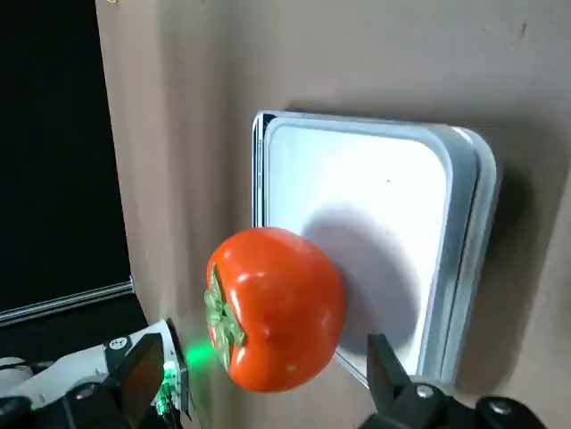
<question>depth of the scale
Use a full sentence.</question>
<answer>In this image, the depth of the scale is roughly 6.8 inches.</answer>
<question>What's the tomato's width? Use a full sentence.</question>
<answer>Width-wise, the tomato comes in at 3.0 inches.</answer>
<question>the depth at the tomato? Use a full sentence.</question>
<answer>From where the picture was taken, the tomato is about 6.4 inches away.</answer>
